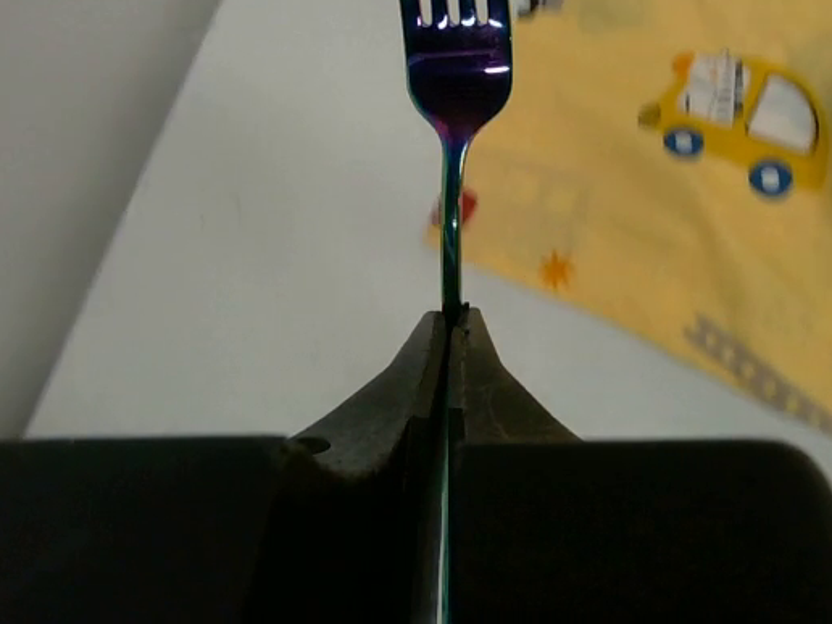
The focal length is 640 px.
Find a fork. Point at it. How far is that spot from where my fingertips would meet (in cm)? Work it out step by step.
Where the fingertips would meet: pixel (454, 324), depth: about 14.9 cm
Fork: pixel (458, 58), depth: about 13.7 cm
Ahead = object depth - fingertip depth = 13.7 - 14.9 = -1.2 cm
Right of the fingertips: about 0.1 cm
Down from the fingertips: about -5.8 cm
Total distance = sqrt(ahead^2 + right^2 + down^2) = sqrt((-1.2)^2 + 0.1^2 + (-5.8)^2) = 5.9 cm
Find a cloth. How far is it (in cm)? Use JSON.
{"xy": [665, 179], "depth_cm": 31.1}
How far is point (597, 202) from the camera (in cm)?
32.3
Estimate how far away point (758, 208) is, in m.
0.291
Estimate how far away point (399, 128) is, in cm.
38.0
